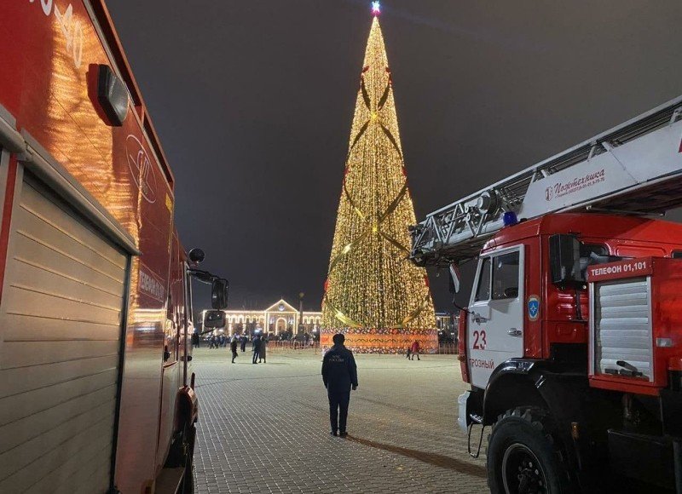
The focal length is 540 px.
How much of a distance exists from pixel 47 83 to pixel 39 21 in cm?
17

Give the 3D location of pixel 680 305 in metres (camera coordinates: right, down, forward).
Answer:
(2.24, 0.39, 3.54)

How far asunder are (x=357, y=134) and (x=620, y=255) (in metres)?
29.1

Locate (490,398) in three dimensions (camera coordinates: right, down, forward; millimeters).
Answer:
(1470, 1487, 5270)

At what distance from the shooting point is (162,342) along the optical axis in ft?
12.5

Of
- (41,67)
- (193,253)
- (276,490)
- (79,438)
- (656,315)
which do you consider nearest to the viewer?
(41,67)

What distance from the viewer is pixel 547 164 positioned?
7.02 m

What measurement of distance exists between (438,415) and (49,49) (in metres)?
10.1

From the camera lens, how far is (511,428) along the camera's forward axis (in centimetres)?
463

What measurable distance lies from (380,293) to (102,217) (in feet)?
104

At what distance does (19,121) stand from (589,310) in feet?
13.1

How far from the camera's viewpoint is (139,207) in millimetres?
2895

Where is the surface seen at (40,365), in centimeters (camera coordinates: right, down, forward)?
(-90, 36, 161)

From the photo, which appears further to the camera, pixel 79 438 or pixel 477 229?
pixel 477 229

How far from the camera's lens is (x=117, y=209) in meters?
2.38

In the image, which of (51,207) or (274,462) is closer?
(51,207)

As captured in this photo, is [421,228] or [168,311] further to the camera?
[421,228]

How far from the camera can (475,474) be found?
629cm

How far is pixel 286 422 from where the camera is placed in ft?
31.8

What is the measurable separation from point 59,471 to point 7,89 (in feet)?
4.09

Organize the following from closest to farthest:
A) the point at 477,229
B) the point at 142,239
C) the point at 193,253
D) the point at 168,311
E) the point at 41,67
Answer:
the point at 41,67
the point at 142,239
the point at 168,311
the point at 193,253
the point at 477,229

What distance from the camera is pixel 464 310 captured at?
627cm

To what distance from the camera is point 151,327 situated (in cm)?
335
